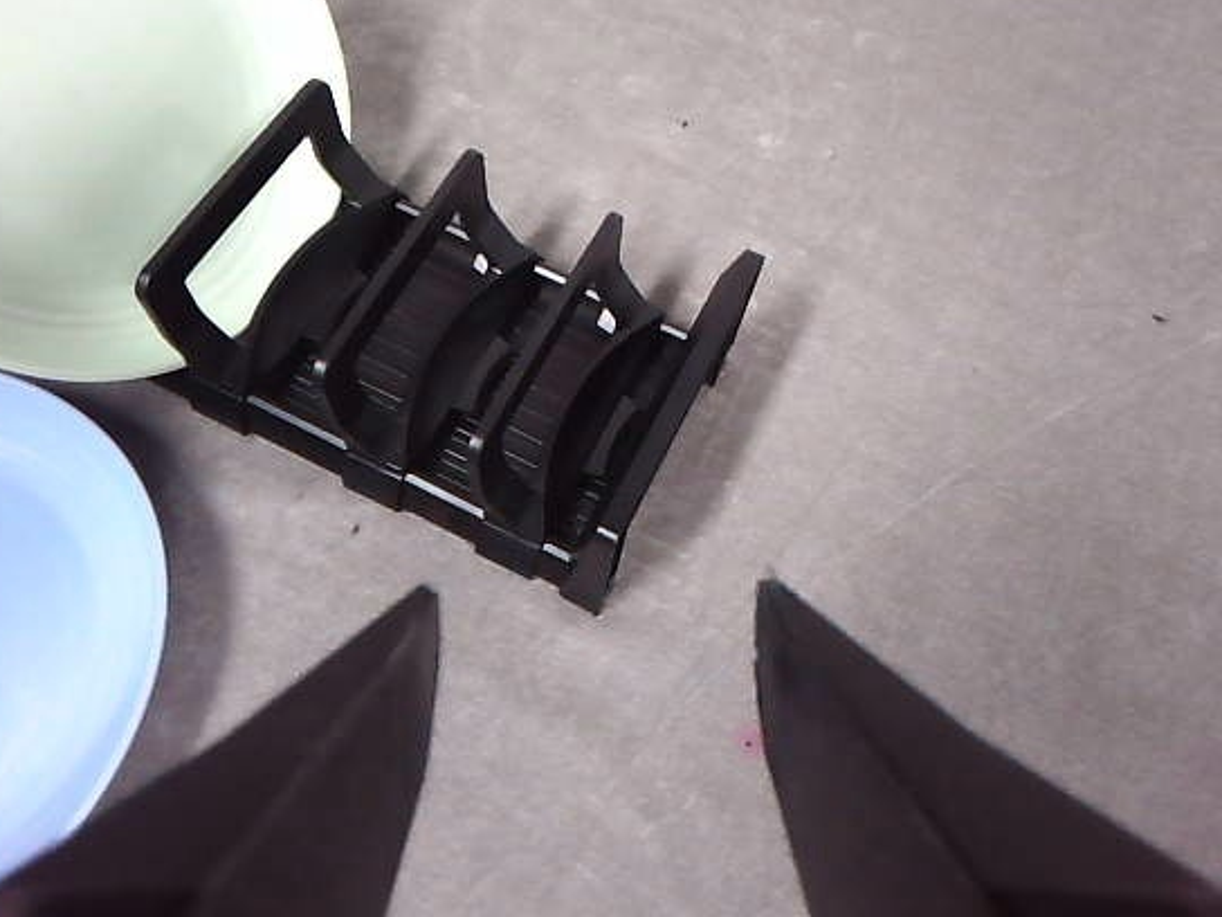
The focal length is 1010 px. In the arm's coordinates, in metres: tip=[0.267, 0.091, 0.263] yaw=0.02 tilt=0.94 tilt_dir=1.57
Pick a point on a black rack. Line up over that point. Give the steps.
Black rack: pixel (560, 398)
Going straight down, the gripper lands at: (572, 871)
Error right in the picture ≈ -0.008 m
Error up in the picture ≈ 0.157 m
Picture right, in the arm's axes = (cos(yaw), sin(yaw)) = (cos(0.02), sin(0.02)) = (1.000, 0.020)
Picture up, in the arm's axes = (-sin(yaw), cos(yaw)) = (-0.020, 1.000)
Move = error right × picture right + error up × picture up = -0.008 × (1.000, 0.020) + 0.157 × (-0.020, 1.000) = (-0.011, 0.157) m
New position = tip + move = (0.267, 0.091) + (-0.011, 0.157) = (0.256, 0.248) m
Distance to move = √((-0.011)² + 0.157²) = 0.157 m
Lined up to begin with (within 0.02 m)? 0.157 ≥ 0.02, so no
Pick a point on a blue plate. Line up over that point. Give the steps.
Blue plate: pixel (16, 580)
Going straight down, the gripper lands at: (572, 871)
Error right in the picture ≈ -0.191 m
Error up in the picture ≈ 0.085 m
Picture right, in the arm's axes = (cos(yaw), sin(yaw)) = (cos(0.02), sin(0.02)) = (1.000, 0.020)
Picture up, in the arm's axes = (-sin(yaw), cos(yaw)) = (-0.020, 1.000)
Move = error right × picture right + error up × picture up = -0.191 × (1.000, 0.020) + 0.085 × (-0.020, 1.000) = (-0.193, 0.081) m
New position = tip + move = (0.267, 0.091) + (-0.193, 0.081) = (0.074, 0.172) m
Distance to move = √((-0.193)² + 0.081²) = 0.209 m
Lined up to begin with (within 0.02 m)? 0.209 ≥ 0.02, so no
